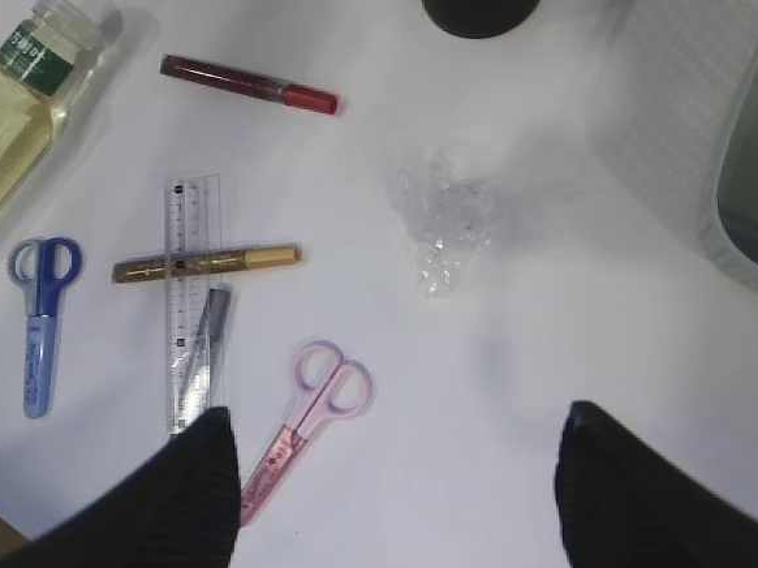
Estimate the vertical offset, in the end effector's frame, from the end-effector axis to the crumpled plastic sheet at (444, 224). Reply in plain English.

The gripper should go 5.3 centimetres down.

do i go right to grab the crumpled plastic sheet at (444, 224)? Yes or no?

Yes.

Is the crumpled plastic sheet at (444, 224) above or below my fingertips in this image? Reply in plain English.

In the image, the crumpled plastic sheet at (444, 224) is above the fingertips.

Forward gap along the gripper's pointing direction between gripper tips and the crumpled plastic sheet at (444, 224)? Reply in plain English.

27.1 centimetres along the approach axis.

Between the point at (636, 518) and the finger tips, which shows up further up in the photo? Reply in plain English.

In the photo, the finger tips appear further up.

